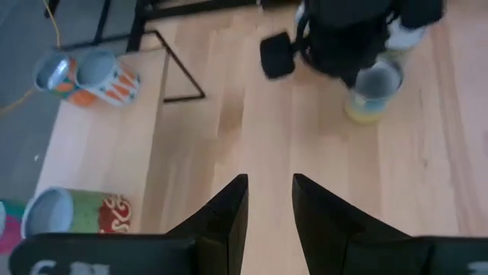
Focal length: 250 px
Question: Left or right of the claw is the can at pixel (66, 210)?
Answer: left

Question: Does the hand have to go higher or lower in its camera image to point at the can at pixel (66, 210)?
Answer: down

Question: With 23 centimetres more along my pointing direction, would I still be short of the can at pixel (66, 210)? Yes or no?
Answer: no

